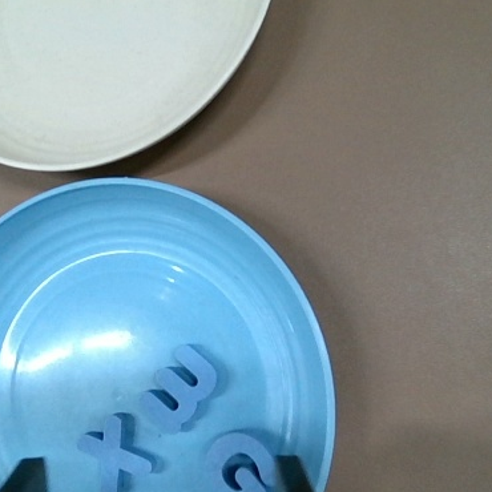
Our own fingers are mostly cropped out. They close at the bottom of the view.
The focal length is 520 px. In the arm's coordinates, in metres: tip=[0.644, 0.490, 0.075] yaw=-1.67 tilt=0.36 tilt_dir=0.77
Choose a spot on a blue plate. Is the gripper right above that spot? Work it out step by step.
Blue plate: pixel (75, 301)
Spot straight below the gripper: (211, 435)
Error right in the picture: about -0.067 m
Error up in the picture: about 0.063 m
Picture right, in the arm's axes = (cos(yaw), sin(yaw)) = (cos(-1.67), sin(-1.67)) = (-0.099, -0.995)
Picture up, in the arm's axes = (-sin(yaw), cos(yaw)) = (0.995, -0.099)
Move = error right * picture right + error up * picture up = -0.067 * (-0.099, -0.995) + 0.063 * (0.995, -0.099) = (0.069, 0.060) m
New position = tip + move = (0.644, 0.490) + (0.069, 0.060) = (0.713, 0.550) m
Length of the move = sqrt(0.069^2 + 0.060^2) = 0.091 m
Lined up (within 0.02 m)? 0.091 >= 0.02, so no
